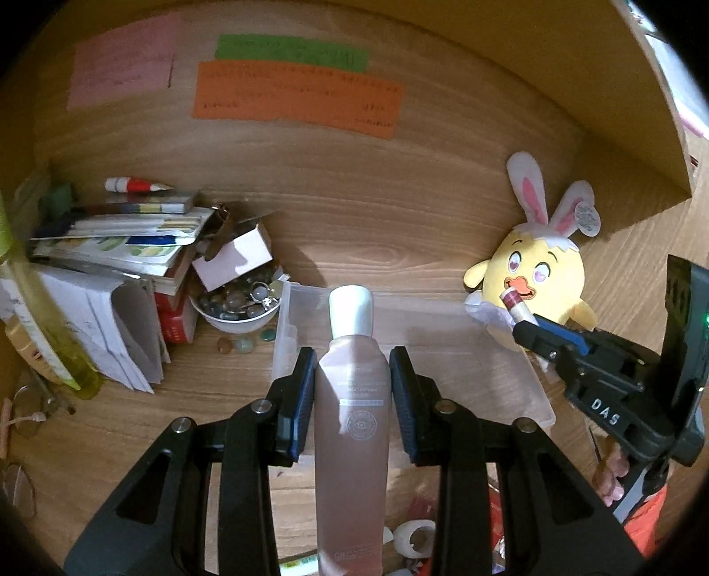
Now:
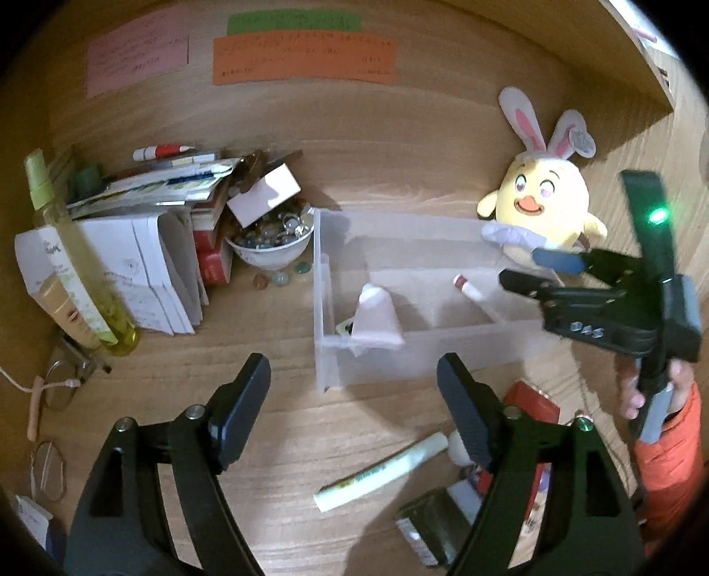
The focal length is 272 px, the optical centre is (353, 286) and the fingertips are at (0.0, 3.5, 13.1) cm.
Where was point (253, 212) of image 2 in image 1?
[219, 278]
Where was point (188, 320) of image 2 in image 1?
[147, 381]
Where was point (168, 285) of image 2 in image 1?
[124, 354]
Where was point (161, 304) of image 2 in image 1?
[119, 363]
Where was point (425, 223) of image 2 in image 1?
[404, 305]
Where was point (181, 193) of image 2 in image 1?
[137, 263]
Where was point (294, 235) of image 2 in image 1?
[261, 306]
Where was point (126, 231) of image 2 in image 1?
[82, 299]
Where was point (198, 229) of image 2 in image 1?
[159, 292]
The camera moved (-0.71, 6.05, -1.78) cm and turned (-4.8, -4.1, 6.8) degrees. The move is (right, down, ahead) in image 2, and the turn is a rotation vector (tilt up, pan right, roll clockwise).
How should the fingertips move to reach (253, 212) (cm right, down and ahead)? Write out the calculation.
In image 1: (219, 278)
Lens distortion: too large to triangulate
Depth ≈ 25.9 cm
Right of the camera ≈ -10.3 cm
Down from the camera ≈ -7.6 cm
From the fingertips = (right, down, depth) - fingertips = (-10.3, -7.6, 25.9) - (0.0, 3.5, 13.1) = (-10.3, -11.1, 12.8) cm
Would the fingertips close on that exact spot? no
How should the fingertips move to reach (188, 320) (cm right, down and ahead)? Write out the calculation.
In image 1: (147, 381)
Lens distortion: too large to triangulate
Depth ≈ 22.3 cm
Right of the camera ≈ -15.6 cm
Down from the camera ≈ 3.2 cm
From the fingertips = (right, down, depth) - fingertips = (-15.6, 3.2, 22.3) - (0.0, 3.5, 13.1) = (-15.6, -0.3, 9.2) cm
Would the fingertips close on that exact spot? no
